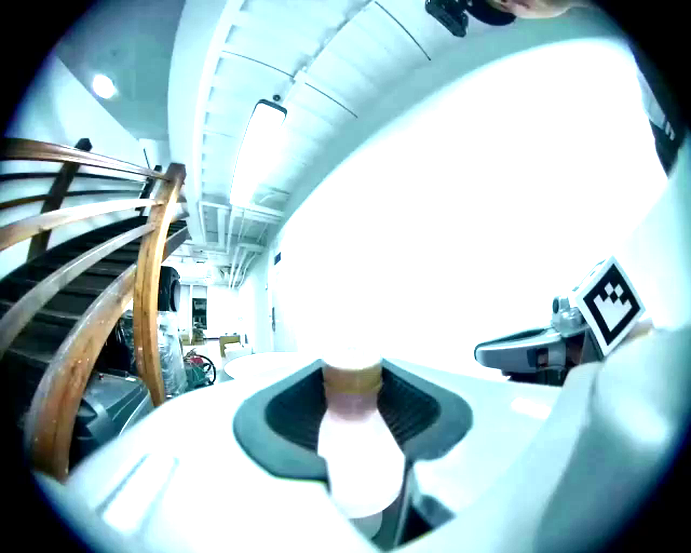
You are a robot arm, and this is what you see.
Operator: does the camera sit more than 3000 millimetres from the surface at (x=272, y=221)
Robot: No.
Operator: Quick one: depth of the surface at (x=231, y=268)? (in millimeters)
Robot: 3383 millimetres.
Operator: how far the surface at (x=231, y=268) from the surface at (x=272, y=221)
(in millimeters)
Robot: 2290 millimetres.
